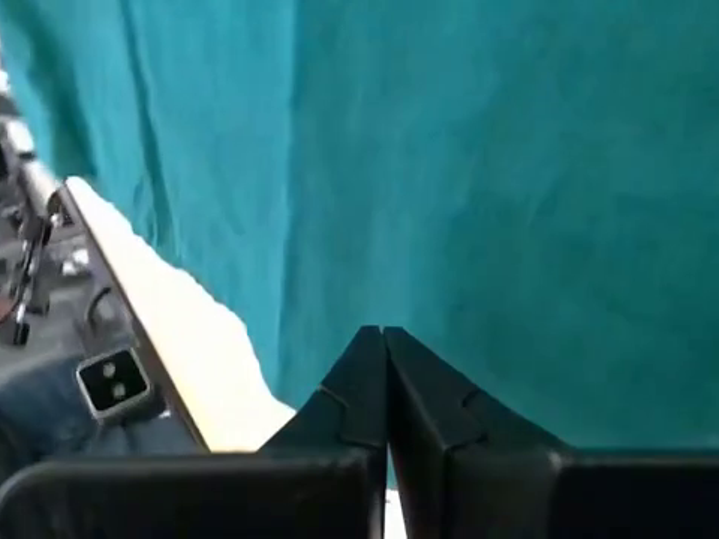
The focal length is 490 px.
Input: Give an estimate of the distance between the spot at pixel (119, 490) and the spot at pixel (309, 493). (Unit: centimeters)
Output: 1.4 cm
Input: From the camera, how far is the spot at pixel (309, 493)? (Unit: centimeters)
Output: 3.5 cm
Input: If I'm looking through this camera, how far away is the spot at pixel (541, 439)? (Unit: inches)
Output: 2.5 in
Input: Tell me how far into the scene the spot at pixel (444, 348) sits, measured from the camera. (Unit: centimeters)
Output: 13.4 cm
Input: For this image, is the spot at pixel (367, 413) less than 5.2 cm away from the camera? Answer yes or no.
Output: No
